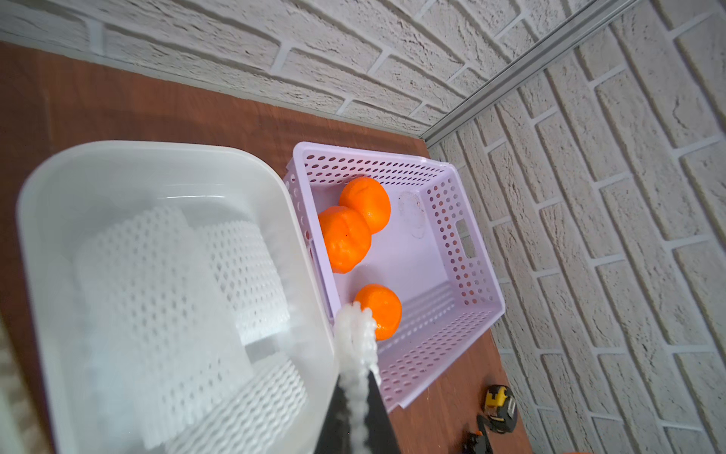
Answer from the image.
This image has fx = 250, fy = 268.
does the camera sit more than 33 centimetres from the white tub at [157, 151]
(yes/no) No.
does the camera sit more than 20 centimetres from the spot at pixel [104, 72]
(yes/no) Yes.
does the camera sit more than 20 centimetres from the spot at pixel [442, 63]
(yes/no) Yes.
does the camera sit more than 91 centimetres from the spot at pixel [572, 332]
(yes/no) No.
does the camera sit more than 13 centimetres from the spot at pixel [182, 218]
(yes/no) Yes.
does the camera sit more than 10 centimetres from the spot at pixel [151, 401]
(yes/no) Yes.
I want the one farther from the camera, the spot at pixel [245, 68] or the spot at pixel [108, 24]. The spot at pixel [245, 68].
